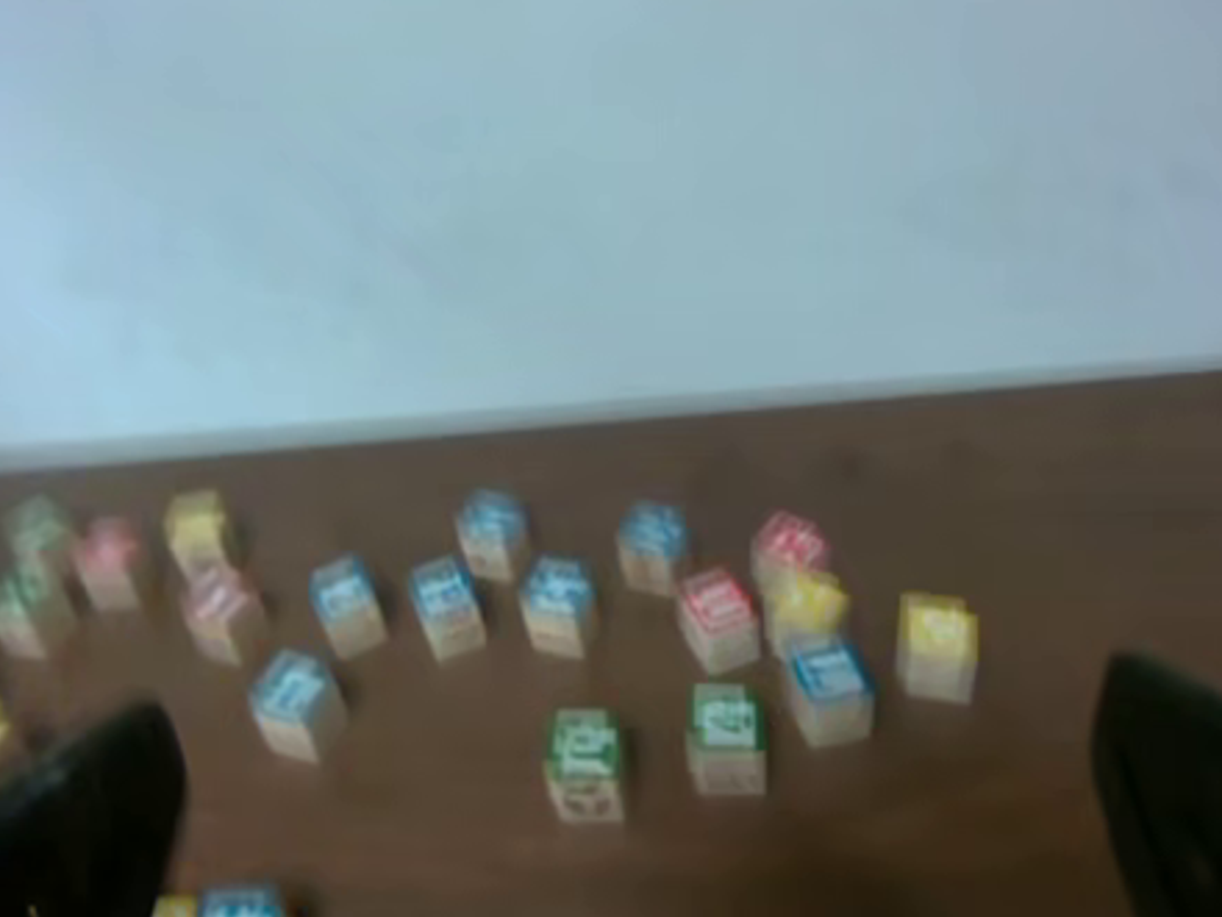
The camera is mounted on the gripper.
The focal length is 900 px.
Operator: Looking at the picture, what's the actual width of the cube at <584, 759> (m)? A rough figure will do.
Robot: 0.03 m, roughly.
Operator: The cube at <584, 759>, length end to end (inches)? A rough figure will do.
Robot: Around 2 in long.
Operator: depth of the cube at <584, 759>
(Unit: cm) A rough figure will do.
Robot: Somewhere near 39 cm.
